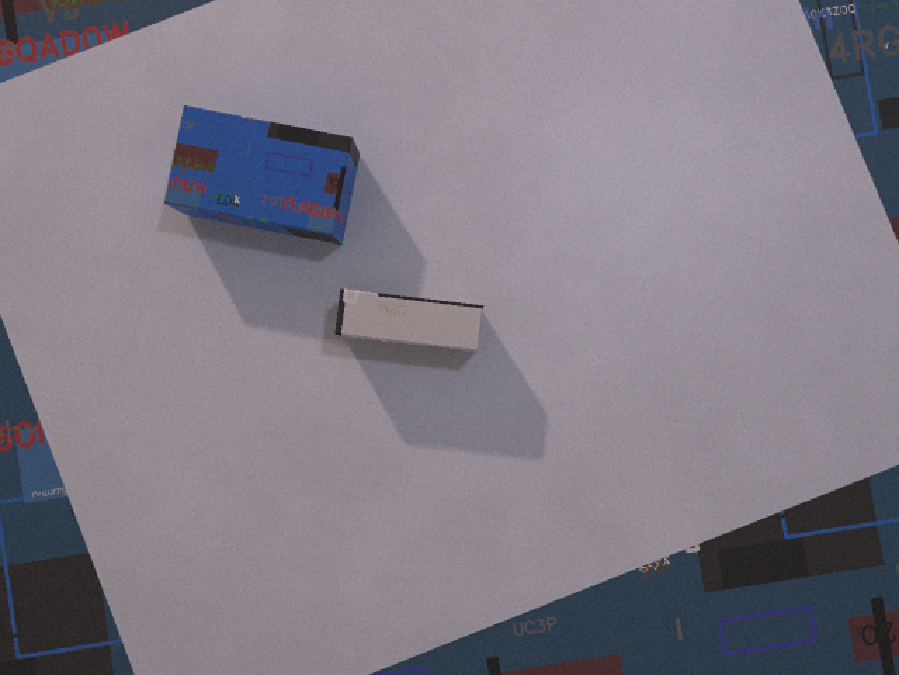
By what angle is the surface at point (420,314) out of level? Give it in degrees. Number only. 0
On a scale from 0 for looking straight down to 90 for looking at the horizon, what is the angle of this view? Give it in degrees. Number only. 2
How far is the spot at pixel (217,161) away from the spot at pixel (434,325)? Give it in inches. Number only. 5
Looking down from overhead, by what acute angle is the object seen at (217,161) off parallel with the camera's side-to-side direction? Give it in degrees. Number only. 11
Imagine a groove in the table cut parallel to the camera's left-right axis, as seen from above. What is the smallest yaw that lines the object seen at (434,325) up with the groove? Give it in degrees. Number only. 7
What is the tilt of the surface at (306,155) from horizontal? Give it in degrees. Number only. 0
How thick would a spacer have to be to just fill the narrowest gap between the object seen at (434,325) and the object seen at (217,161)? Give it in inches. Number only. 1
